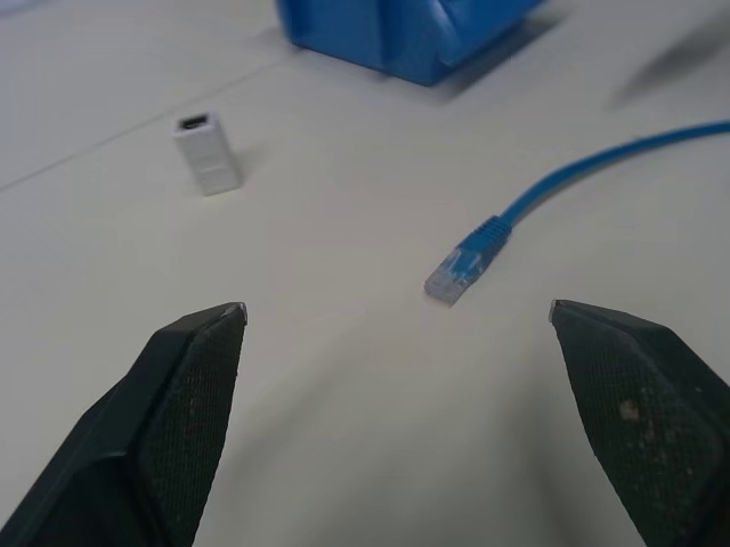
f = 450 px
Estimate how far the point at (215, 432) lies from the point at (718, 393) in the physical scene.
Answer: approximately 7.9 centimetres
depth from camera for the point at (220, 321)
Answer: approximately 8.6 centimetres
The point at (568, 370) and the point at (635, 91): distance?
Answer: approximately 21.1 centimetres
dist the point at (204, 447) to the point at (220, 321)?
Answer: approximately 2.3 centimetres
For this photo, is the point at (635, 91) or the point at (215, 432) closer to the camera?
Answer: the point at (215, 432)
